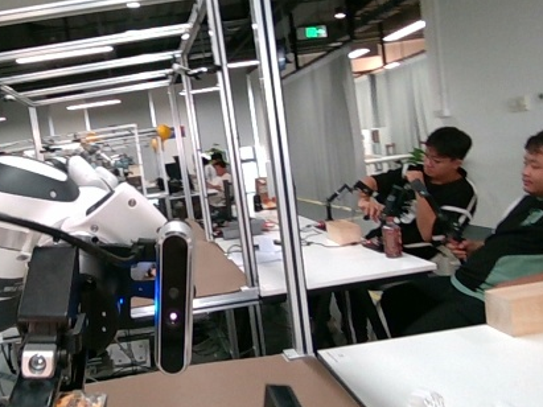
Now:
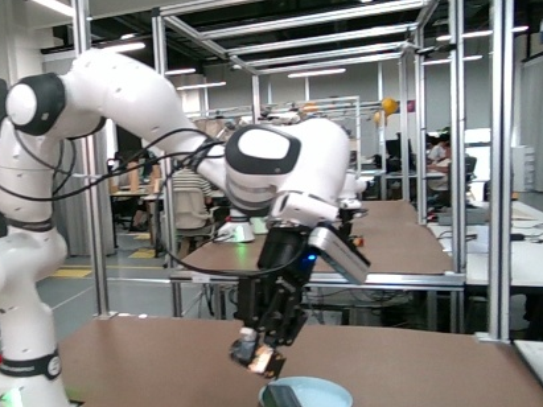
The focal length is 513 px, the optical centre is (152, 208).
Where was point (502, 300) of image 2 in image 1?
[302, 309]
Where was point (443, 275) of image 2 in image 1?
[240, 291]
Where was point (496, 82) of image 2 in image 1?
[268, 94]
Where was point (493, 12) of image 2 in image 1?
[256, 27]
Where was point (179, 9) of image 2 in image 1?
out of view
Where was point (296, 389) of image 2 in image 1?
out of view
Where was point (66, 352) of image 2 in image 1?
out of view
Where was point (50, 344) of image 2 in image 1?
out of view
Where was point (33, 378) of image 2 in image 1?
out of view
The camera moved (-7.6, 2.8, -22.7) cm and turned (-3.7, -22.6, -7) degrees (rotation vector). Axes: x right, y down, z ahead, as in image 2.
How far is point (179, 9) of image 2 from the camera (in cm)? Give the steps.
Same point in image 1: out of view, so can't triangulate
Depth ≈ 219.4 cm
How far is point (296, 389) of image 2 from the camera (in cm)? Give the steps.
Same point in image 1: out of view, so can't triangulate
Depth ≈ 111.3 cm
